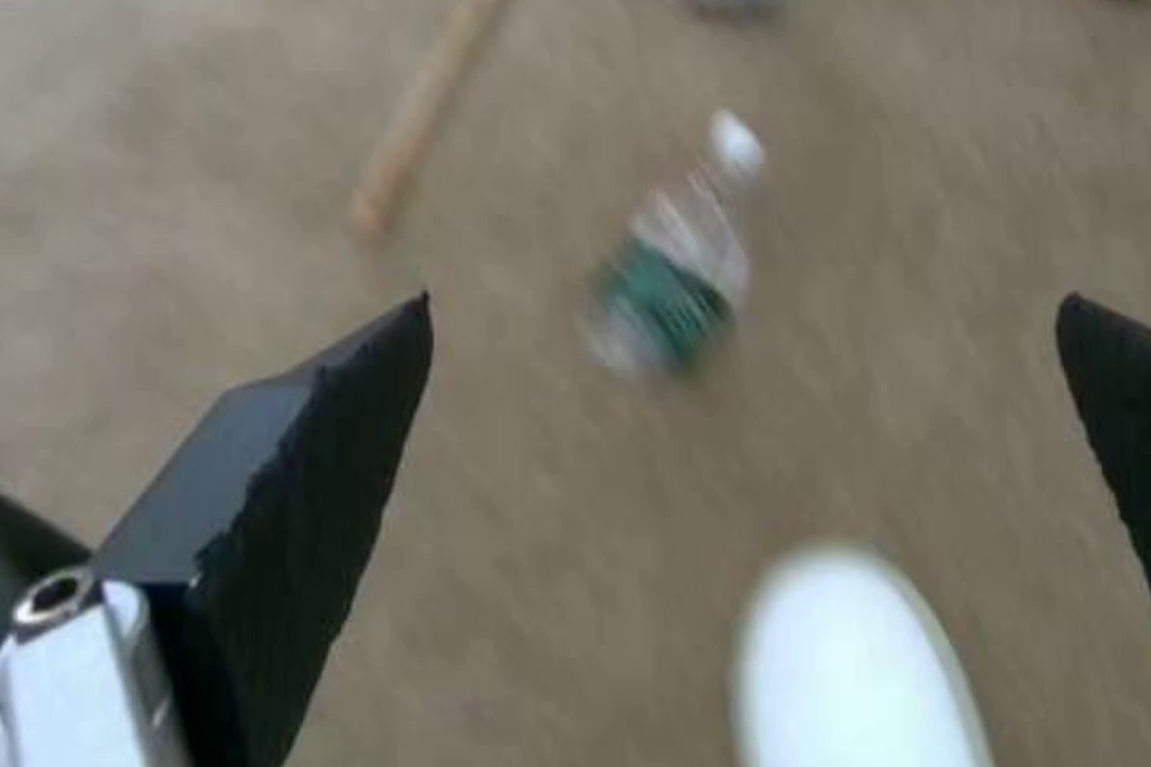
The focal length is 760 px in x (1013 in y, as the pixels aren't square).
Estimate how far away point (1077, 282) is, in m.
0.495
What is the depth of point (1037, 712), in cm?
36.9
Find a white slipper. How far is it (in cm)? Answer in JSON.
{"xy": [860, 734], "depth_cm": 33.9}
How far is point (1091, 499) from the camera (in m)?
0.420
